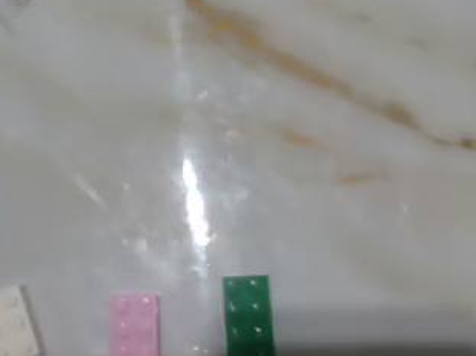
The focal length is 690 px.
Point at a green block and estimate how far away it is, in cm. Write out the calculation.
Position in the image: (251, 326)
Edges: (226, 326), (272, 323)
Size in the image = √((272 - 226)² + (326 - 323)²) = 46 px
Real size ≈ 1.6 cm
Distance from the camera = focal length × real size / size in the image = 690 × 1.6 / 46 = 24.0 cm
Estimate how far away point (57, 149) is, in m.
0.243
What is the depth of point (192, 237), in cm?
24.2
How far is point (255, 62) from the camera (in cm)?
24.7
